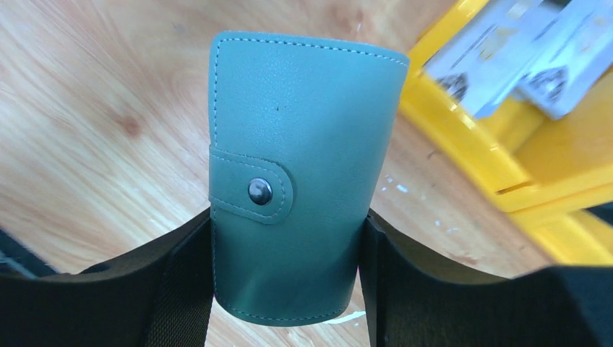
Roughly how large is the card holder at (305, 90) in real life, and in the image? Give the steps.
Physical size ≈ 10.0 cm
Edge pixels: (284, 325), (311, 38)
Apparent size = √((311 - 284)² + (325 - 38)²) = 288 px
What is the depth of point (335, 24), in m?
0.216
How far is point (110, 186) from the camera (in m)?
0.219
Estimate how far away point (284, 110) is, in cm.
9.5
